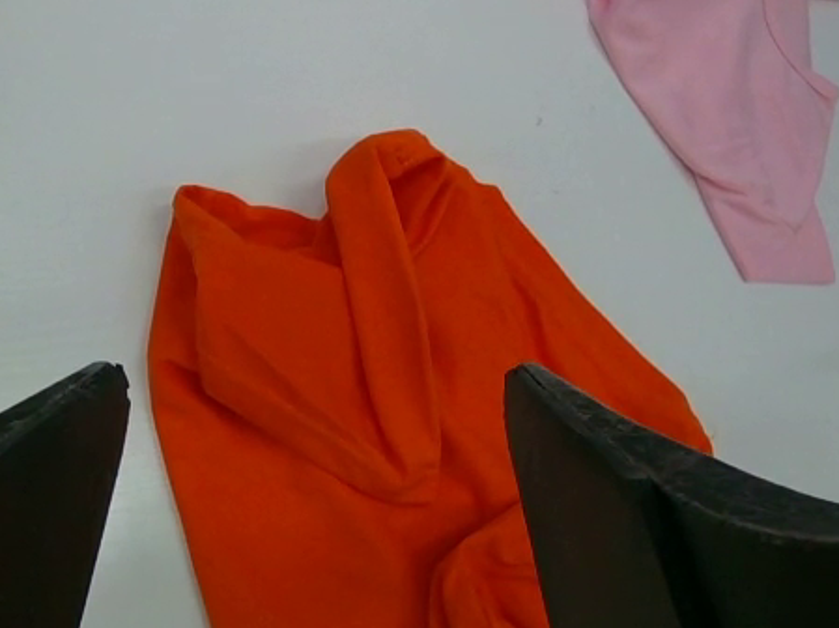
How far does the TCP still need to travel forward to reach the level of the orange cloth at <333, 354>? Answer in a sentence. The remaining forward travel before the fingers are even with the orange cloth at <333, 354> is 12.6 cm.
